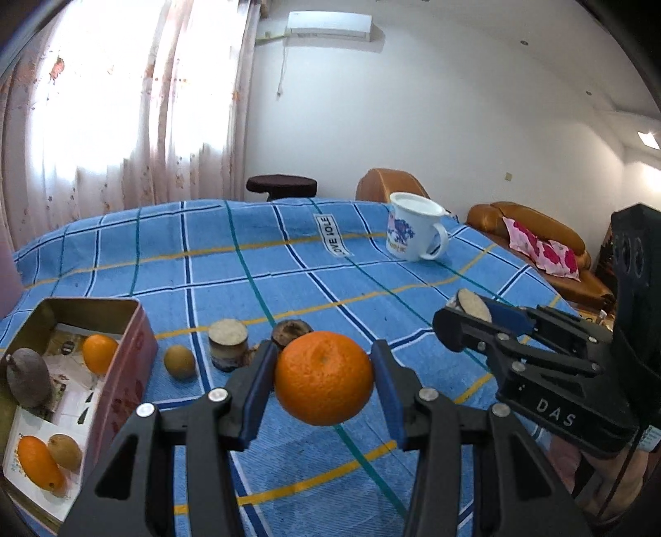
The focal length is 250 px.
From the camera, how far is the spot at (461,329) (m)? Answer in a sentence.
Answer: The spot at (461,329) sits about 0.13 m away.
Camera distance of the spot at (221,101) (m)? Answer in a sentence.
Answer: The depth is 1.55 m.
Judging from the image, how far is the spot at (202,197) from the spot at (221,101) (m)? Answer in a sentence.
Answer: It comes to 0.85 m.
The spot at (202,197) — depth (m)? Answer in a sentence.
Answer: I'd estimate 1.82 m.
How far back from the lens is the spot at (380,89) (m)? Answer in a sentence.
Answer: I'd estimate 1.87 m.
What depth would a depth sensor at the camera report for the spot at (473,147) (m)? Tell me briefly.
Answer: About 2.04 m from the camera.
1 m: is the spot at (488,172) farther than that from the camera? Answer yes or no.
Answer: yes
